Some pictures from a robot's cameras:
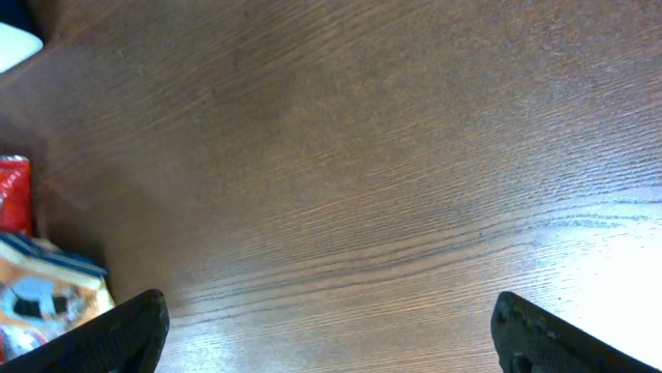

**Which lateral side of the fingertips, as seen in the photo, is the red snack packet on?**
Left.

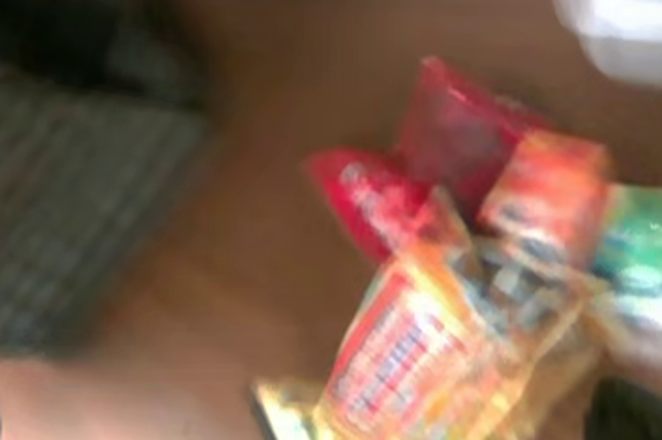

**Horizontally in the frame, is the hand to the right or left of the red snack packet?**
Left.

